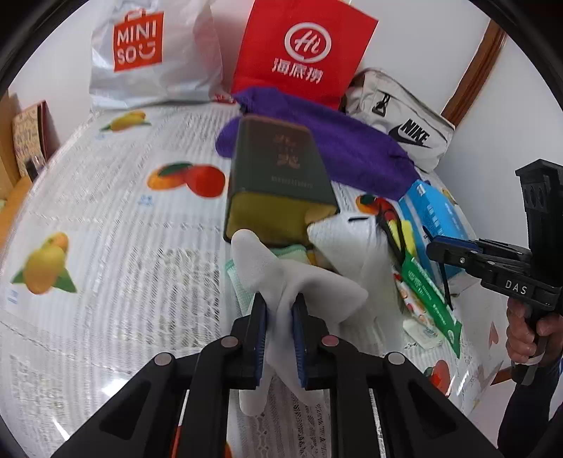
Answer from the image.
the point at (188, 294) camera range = 143 millimetres
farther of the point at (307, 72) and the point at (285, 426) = The point at (307, 72)
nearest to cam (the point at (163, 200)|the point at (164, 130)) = The point at (163, 200)
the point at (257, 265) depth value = 119 millimetres
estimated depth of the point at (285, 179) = 145 millimetres
